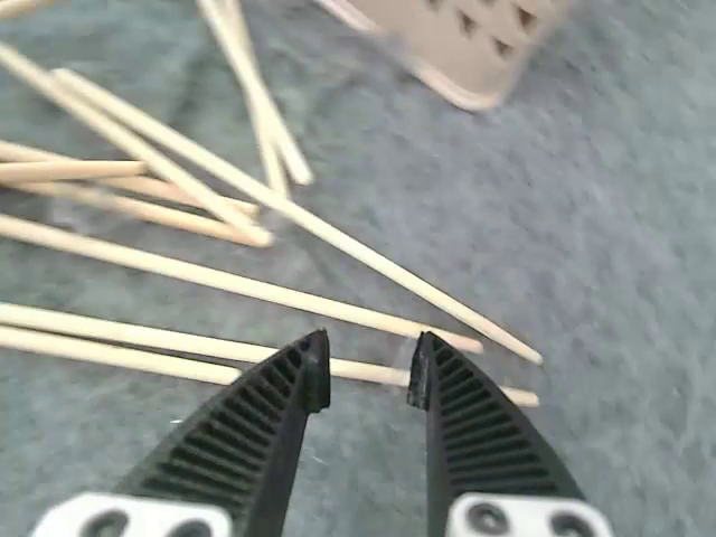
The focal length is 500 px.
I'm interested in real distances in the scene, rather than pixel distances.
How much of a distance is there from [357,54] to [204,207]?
9.0 cm

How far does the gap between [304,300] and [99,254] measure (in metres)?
0.067

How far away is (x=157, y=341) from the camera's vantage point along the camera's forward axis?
159mm

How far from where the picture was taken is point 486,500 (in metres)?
0.076

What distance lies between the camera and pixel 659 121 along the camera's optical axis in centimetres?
24.2

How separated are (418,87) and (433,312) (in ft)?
0.308

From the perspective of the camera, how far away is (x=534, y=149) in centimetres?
21.8

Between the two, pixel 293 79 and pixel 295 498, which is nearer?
pixel 295 498

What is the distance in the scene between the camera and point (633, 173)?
0.230 meters

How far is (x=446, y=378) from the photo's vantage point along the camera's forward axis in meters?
0.111

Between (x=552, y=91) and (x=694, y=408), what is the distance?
148mm

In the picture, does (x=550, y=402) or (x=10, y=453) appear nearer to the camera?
(x=10, y=453)

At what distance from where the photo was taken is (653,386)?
0.672 ft

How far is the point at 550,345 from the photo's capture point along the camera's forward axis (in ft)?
0.651

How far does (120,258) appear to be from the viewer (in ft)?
0.535

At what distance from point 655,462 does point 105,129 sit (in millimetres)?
235

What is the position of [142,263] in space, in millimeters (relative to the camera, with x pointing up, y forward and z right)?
(2, 164, -73)

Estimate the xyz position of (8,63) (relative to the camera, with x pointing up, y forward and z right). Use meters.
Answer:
(0.069, 0.167, -0.121)

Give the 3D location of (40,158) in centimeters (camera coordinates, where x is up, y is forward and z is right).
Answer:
(3.6, 16.3, -10.6)

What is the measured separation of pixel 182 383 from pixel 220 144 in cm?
8.4
